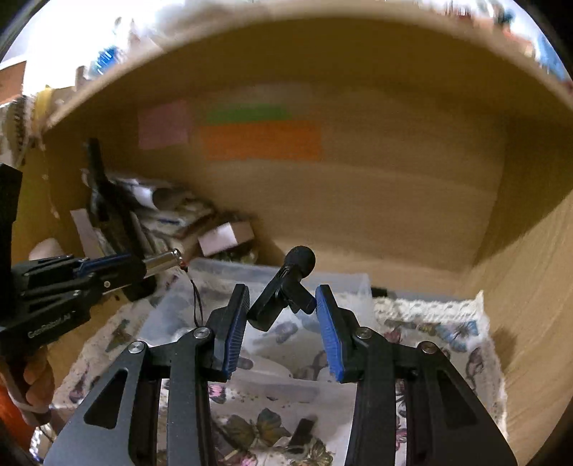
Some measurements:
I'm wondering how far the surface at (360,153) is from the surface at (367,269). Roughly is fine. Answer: 201 millimeters
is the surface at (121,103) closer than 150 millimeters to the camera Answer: No
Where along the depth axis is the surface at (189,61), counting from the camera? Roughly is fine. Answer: 266 millimeters
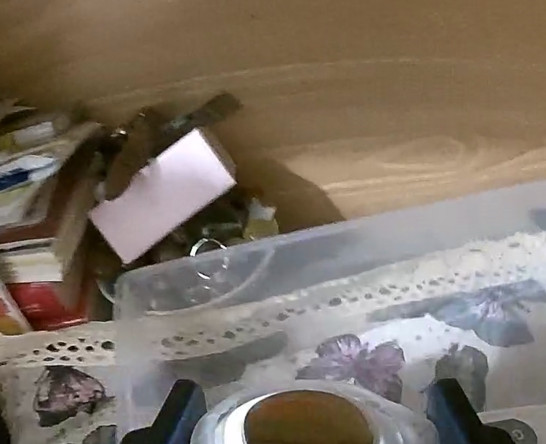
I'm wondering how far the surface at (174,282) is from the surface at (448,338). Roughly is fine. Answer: 146 millimeters
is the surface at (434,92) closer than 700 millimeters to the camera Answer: Yes
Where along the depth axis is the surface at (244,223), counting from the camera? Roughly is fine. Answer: 247 millimeters
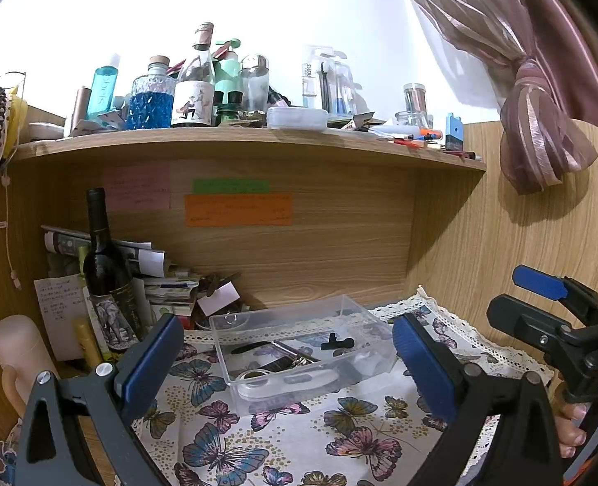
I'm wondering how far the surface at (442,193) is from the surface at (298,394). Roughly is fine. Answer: 478 millimeters
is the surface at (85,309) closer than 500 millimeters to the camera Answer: Yes
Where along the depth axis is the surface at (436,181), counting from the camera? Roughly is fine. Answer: 498 millimeters
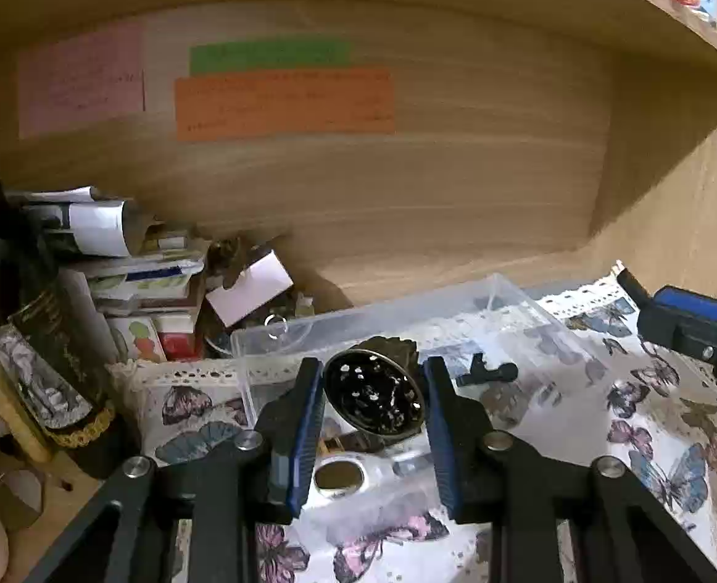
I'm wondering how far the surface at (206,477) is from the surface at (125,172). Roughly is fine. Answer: 327 millimeters
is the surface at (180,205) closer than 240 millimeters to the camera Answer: No
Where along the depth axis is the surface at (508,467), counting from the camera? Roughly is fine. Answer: 67 millimeters
